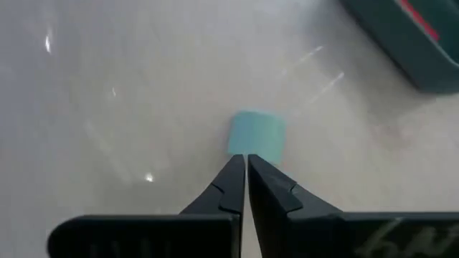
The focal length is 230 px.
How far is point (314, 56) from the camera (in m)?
0.19
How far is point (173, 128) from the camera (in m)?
0.16
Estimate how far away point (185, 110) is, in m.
0.17
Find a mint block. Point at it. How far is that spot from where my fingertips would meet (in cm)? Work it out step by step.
Where the fingertips would meet: pixel (250, 166), depth ≈ 10.9 cm
Mint block: pixel (257, 134), depth ≈ 15.9 cm
Ahead = object depth − fingertip depth = 15.9 − 10.9 = 5.0 cm
Right of the fingertips ≈ 0.9 cm
Down from the fingertips ≈ -1.3 cm
Straight-line distance = √(ahead² + right² + down²) = √(5.0² + 0.9² + (-1.3)²) = 5.2 cm
